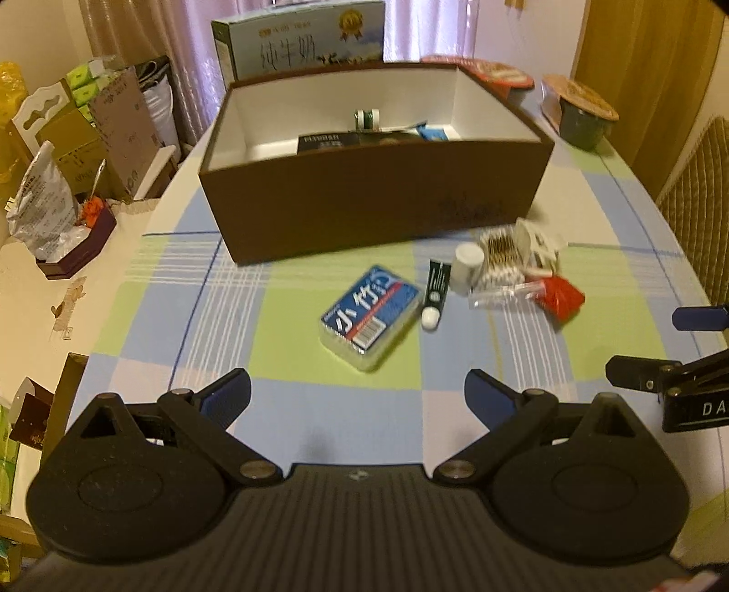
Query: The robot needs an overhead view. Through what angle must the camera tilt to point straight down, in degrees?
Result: 34
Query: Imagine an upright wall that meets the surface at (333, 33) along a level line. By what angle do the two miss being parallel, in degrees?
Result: 1
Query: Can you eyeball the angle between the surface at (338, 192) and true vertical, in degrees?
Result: 1
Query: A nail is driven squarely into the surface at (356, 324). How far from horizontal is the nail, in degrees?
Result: 88
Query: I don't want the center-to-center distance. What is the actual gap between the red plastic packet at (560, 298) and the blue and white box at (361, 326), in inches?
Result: 4
